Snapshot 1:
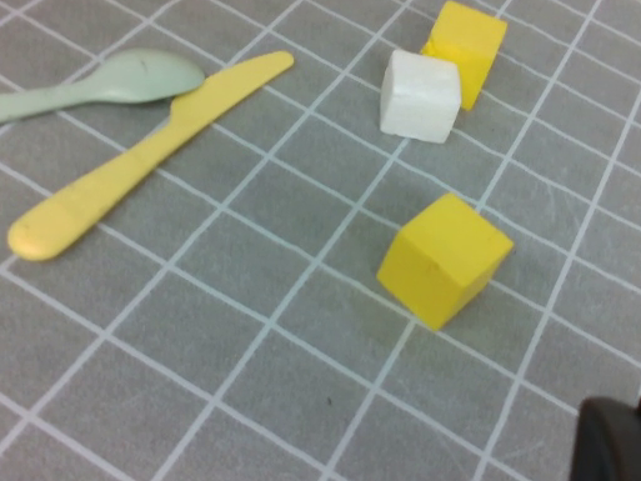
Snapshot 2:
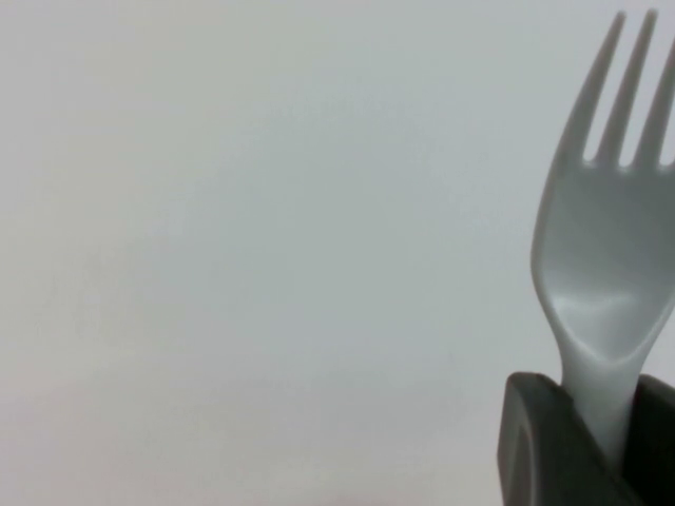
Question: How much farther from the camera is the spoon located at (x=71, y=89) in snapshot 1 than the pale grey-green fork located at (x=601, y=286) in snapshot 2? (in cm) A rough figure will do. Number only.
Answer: 22

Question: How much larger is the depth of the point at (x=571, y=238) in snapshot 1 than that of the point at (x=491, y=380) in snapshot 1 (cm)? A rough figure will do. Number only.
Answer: 6

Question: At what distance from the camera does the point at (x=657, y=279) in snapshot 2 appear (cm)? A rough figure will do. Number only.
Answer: 13

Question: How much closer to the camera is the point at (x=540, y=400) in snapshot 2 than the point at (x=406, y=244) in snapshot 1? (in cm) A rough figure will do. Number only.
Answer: 20

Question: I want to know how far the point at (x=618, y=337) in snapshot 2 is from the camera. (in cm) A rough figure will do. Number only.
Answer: 13

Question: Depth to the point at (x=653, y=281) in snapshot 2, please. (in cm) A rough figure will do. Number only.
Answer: 13

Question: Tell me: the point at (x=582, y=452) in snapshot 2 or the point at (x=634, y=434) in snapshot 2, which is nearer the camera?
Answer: point at (x=582, y=452) in snapshot 2

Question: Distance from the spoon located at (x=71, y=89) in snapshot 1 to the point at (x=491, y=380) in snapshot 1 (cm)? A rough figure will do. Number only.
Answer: 23

